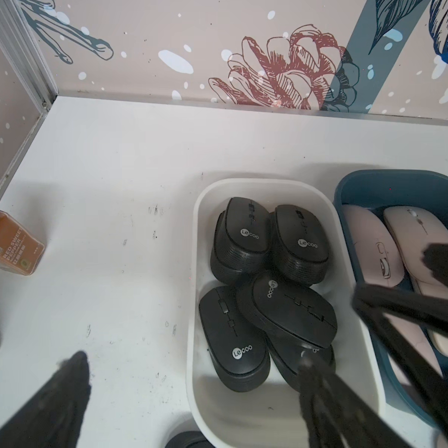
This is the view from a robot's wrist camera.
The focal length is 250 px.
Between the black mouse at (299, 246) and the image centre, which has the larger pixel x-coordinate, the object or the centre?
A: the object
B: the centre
A
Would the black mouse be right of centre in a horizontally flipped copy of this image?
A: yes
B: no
B
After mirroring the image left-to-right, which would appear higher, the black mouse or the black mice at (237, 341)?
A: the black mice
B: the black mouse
B
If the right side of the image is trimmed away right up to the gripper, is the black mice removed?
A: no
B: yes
B
